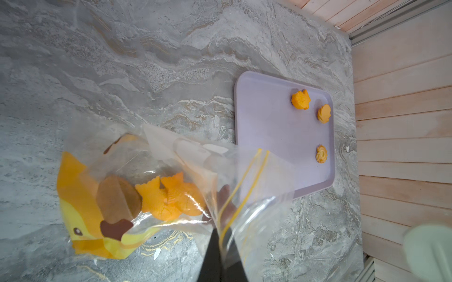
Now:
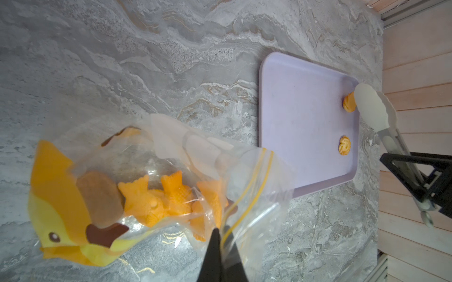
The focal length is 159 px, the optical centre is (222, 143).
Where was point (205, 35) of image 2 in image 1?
[182, 58]
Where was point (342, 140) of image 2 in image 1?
[319, 149]
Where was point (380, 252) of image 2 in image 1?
[366, 255]
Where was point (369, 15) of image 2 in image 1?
[336, 35]
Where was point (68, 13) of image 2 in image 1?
[50, 42]
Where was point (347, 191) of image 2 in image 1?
[328, 197]
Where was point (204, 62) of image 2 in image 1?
[181, 82]
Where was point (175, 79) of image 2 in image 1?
[153, 98]
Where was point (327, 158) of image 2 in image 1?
[305, 166]
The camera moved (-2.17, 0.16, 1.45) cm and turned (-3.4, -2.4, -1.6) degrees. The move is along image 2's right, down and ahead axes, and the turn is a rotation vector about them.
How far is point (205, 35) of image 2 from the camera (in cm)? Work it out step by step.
Match in image 1: (182, 58)
Lens distortion: small, but non-square pixels can throw off triangulation
Depth: about 19.4 cm
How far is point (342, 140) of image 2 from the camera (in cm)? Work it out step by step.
Match in image 1: (319, 149)
Lens distortion: small
With the camera's turn undone = (319, 149) rotated by (3.4, 2.4, 1.6) degrees = (328, 142)
Parallax in x = 328 - 342 = -14 px
Pixels from centre = 328 - 222 = 106 px
Depth = (focal length * move right - pixels from centre * move ahead) / parallax = (159 * (-2.17) - 106 * 1.45) / (-14) = (-345.03 - 153.7) / (-14) = -498.73 / (-14) = 35.6 cm
